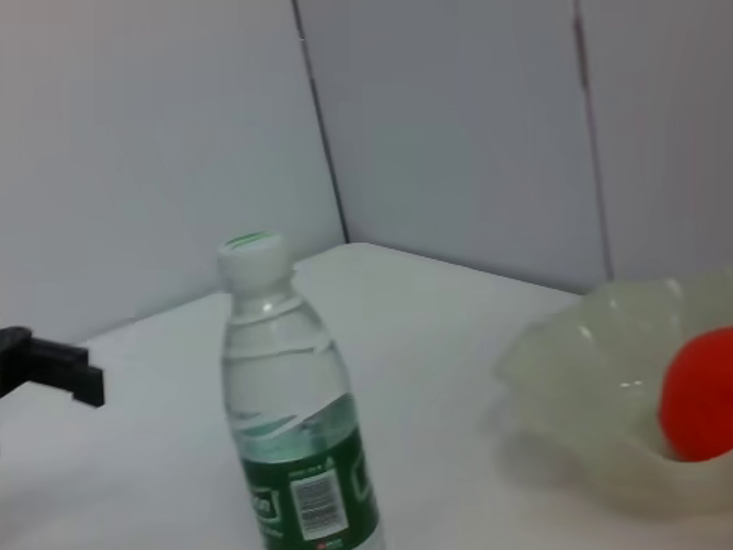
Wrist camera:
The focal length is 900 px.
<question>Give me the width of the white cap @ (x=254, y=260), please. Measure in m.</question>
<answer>Probably around 0.031 m.</answer>
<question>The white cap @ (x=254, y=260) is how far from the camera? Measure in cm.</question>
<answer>The depth is 39.4 cm.</answer>
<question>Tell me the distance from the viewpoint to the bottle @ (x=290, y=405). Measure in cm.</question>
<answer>Maybe 40.4 cm.</answer>
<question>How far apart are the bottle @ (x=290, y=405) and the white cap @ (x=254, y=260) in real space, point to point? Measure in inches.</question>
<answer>Approximately 2.6 in.</answer>
